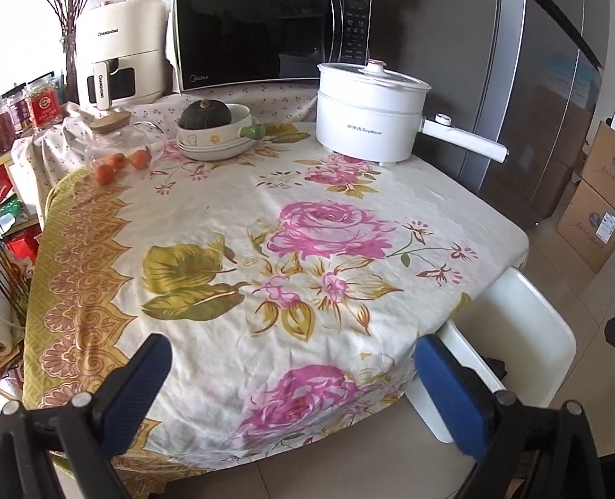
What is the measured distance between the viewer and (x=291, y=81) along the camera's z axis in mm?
631

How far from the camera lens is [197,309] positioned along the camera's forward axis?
28.4cm

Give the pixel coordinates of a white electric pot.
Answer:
(369,114)

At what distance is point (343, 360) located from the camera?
0.864ft

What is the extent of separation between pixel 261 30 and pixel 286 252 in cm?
49.7

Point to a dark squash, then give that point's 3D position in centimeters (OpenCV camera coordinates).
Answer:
(205, 115), at (-18.5, -24.7, 47.1)

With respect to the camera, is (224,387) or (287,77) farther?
(287,77)

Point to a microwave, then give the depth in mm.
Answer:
(267, 34), 500 mm

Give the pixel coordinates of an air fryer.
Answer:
[125,53]

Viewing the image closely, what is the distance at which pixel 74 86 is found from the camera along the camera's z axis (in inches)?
19.51

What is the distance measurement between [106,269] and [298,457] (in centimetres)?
44.1

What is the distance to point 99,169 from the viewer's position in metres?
0.44

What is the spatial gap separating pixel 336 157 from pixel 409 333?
0.40 meters

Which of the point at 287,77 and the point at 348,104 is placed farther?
the point at 287,77

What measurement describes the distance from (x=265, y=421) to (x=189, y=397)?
7.3 cm

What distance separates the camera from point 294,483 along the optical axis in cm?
38.5

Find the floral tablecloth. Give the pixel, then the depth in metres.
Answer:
(286, 251), 0.362 metres

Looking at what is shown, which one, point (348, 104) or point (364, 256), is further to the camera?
point (348, 104)

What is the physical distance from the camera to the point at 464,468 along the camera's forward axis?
0.39m

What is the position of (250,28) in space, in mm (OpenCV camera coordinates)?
(-113, -471, 476)

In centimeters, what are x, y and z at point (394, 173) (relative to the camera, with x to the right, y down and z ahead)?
(17.1, -15.0, 53.9)

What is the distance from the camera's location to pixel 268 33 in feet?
1.64
